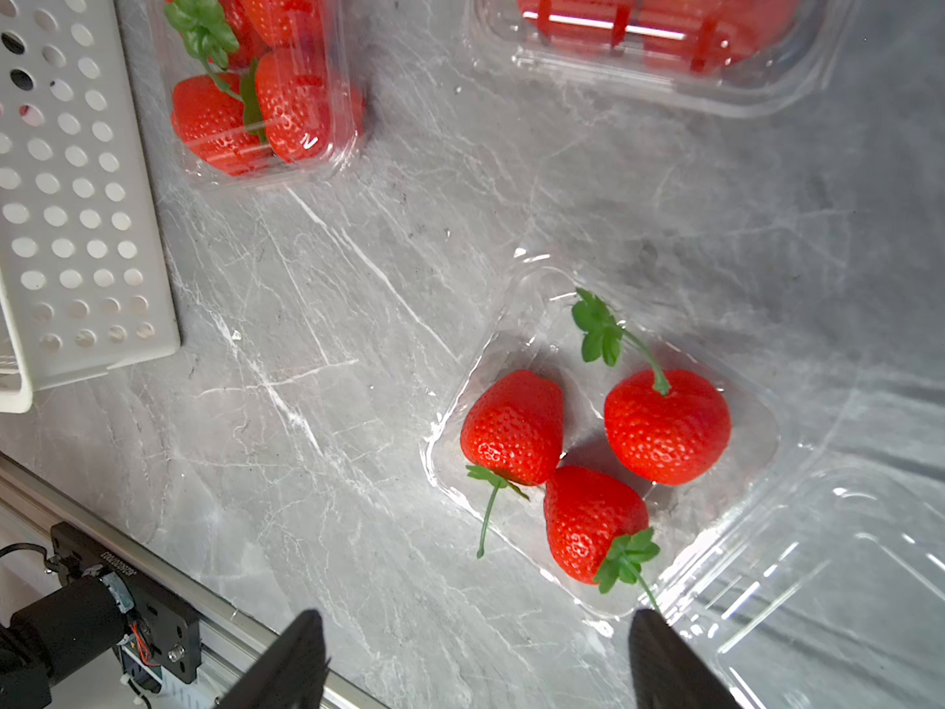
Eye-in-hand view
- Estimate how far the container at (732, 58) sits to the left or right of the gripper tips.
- 0.066 m to the right
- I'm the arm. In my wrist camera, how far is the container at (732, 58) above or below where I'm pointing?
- 0.107 m up
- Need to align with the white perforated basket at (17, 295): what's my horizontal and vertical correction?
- 0.223 m to the left, 0.028 m up
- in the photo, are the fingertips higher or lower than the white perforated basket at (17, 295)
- lower
